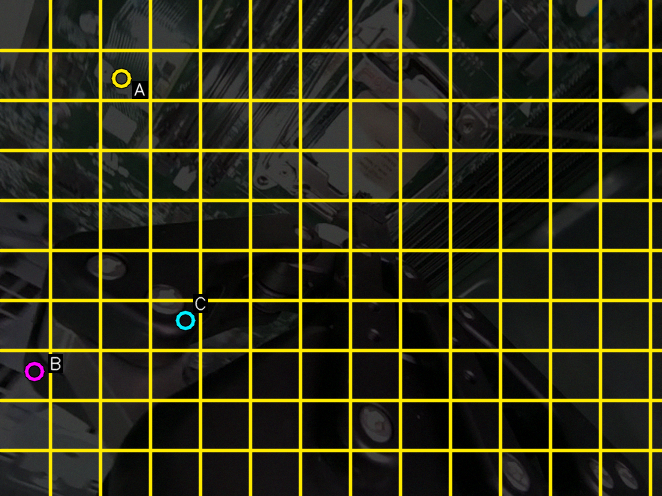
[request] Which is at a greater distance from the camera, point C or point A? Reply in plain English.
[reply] It would be point A.
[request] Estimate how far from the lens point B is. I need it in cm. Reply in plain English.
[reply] About 7.8 cm.
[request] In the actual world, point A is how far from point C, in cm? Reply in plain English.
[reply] Best guess: 15.1 cm.
